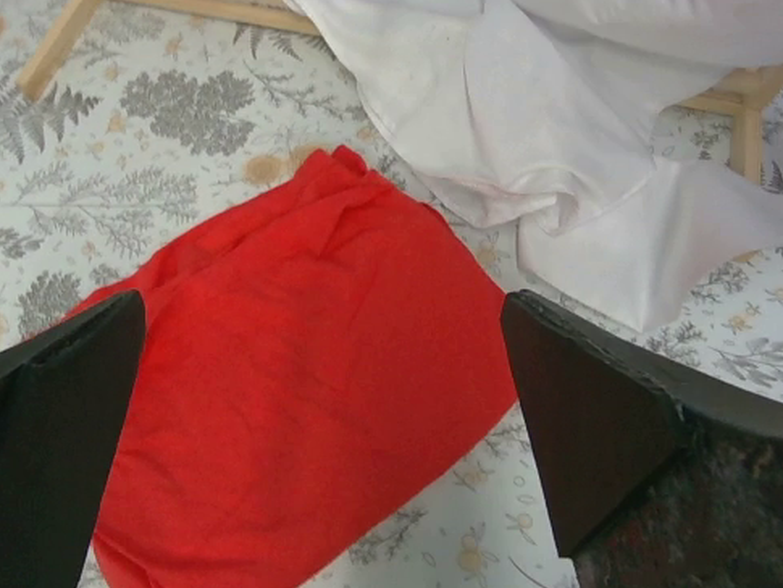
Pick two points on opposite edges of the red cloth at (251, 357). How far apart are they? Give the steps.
True size ≈ 24.1 cm
Opposite edges: (175, 242), (365, 530)
Size in pixels = √((365 − 175)² + (530 − 242)²) = 345 px
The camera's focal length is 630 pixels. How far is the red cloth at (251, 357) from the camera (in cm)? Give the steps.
Distance = focal length × true size ÷ size in pixels = 630 × 24.1 ÷ 345 = 44.0 cm
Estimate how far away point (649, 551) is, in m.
0.081
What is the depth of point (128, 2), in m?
0.620
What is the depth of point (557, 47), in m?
0.476
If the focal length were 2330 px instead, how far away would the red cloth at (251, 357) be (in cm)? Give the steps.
Distance = focal length × true size ÷ size in pixels = 2330 × 24.1 ÷ 345 = 162.8 cm
